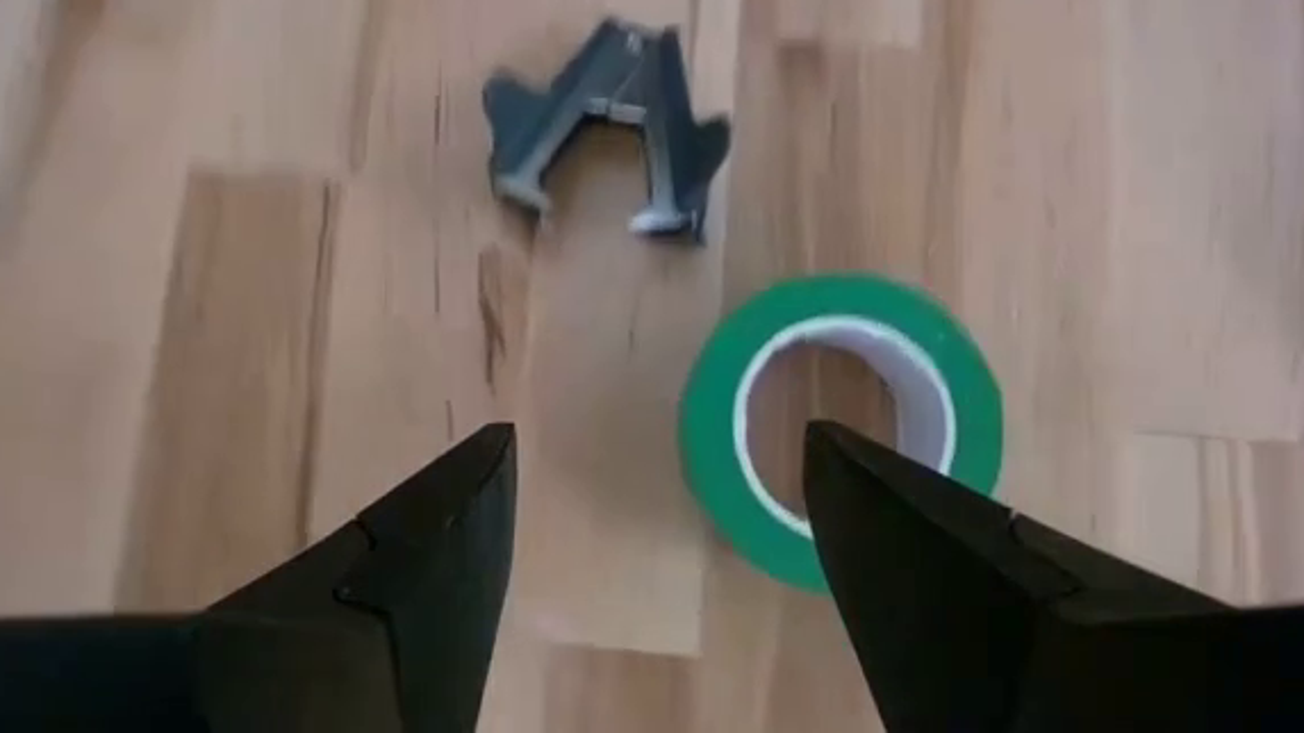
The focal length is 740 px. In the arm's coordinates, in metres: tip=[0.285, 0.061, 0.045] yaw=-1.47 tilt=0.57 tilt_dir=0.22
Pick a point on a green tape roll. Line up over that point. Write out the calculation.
Green tape roll: at (856, 313)
Where the gripper would land: (667, 460)
Offset right in the image ≈ 0.038 m
Offset up in the image ≈ 0.028 m
Image right, in the arm's axes = (cos(yaw), sin(yaw)) = (cos(-1.47), sin(-1.47)) = (0.101, -0.995)
Image up, in the arm's axes = (-sin(yaw), cos(yaw)) = (0.995, 0.101)
Move = offset right * image right + offset up * image up = 0.038 * (0.101, -0.995) + 0.028 * (0.995, 0.101) = (0.032, -0.035) m
New position = tip + move = (0.285, 0.061) + (0.032, -0.035) = (0.317, 0.026) m
Distance to move = sqrt(0.032^2 + (-0.035)^2) = 0.047 m
Lined up already (within 0.02 m)? 0.047 >= 0.02, so no
